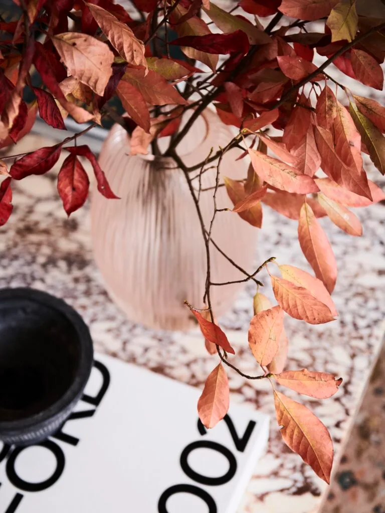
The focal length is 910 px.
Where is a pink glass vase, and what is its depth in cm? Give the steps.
Location: (168, 228)
Edge pixels: (163, 328), (206, 109)
Size in the image = √((206 - 163)² + (328 - 109)²) = 223 px
Physical size ≈ 27.4 cm
Distance from the camera = focal length · physical size / size in the image = 910 · 27.4 / 223 = 111.8 cm
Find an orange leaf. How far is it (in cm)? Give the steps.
Location: (305, 435)
Edge pixels: (275, 391), (329, 480)
Size in the image = √((329 - 275)² + (480 - 391)²) = 104 px
Physical size ≈ 8.9 cm
Distance from the camera = focal length · physical size / size in the image = 910 · 8.9 / 104 = 77.9 cm
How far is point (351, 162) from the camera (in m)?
0.79
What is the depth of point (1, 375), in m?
1.08
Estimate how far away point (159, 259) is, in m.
1.12
